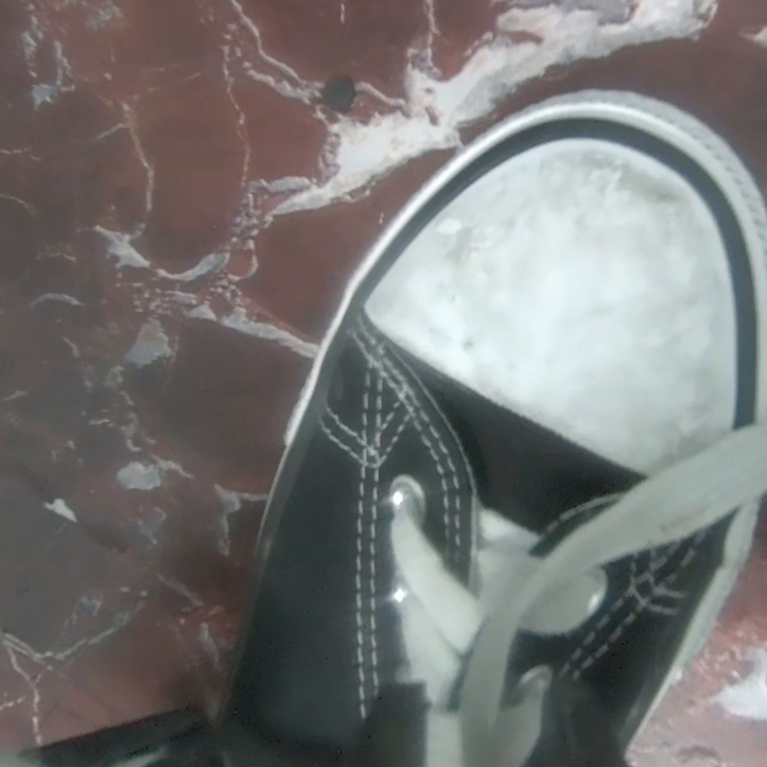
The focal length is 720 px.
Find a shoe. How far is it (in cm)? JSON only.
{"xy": [535, 439], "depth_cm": 11.7}
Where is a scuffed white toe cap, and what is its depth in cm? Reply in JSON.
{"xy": [556, 294], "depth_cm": 11.8}
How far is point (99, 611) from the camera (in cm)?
18.8
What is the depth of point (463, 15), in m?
0.168
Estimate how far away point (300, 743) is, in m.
0.138
